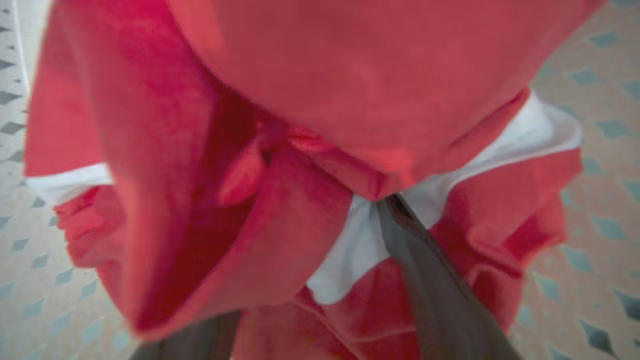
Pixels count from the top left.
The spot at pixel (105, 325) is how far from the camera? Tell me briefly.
Looking through the camera, the spot at pixel (105, 325) is about 9.9 cm away.
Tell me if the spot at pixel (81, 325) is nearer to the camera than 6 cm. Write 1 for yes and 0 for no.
0
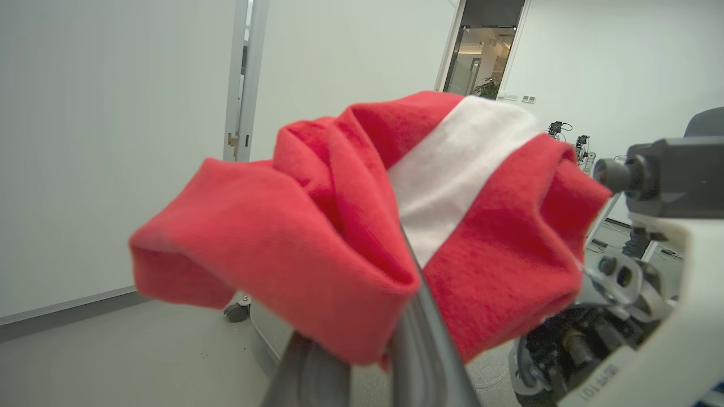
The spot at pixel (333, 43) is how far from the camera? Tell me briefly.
Looking through the camera, the spot at pixel (333, 43) is about 91.4 cm away.
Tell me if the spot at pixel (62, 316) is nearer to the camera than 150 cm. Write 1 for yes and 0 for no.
1
